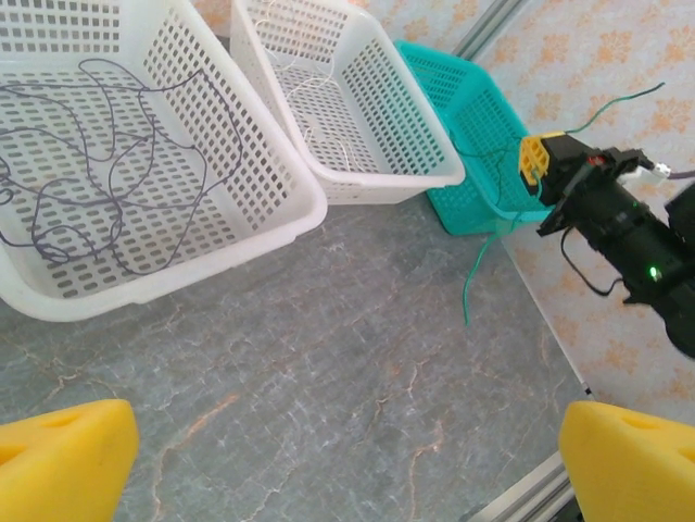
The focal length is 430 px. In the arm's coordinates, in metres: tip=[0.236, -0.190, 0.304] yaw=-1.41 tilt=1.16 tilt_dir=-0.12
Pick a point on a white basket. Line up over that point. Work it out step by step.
White basket: at (172, 222)
Where the gripper would land: (128, 519)
Gap right in the picture ≈ -0.030 m (measured in the arm's xy plane; from this camera angle, the point appears right of the landing spot)
Gap up in the picture ≈ 0.252 m
Picture right, in the arm's axes = (cos(yaw), sin(yaw)) = (cos(-1.41), sin(-1.41)) = (0.160, -0.987)
Picture up, in the arm's axes = (-sin(yaw), cos(yaw)) = (0.987, 0.160)
Move = gap right × picture right + gap up × picture up = -0.030 × (0.160, -0.987) + 0.252 × (0.987, 0.160) = (0.244, 0.070) m
New position = tip + move = (0.236, -0.190) + (0.244, 0.070) = (0.480, -0.120) m
Distance to move = √(0.244² + 0.070²) = 0.254 m
Lined up to begin with (within 0.02 m)? 0.254 ≥ 0.02, so no
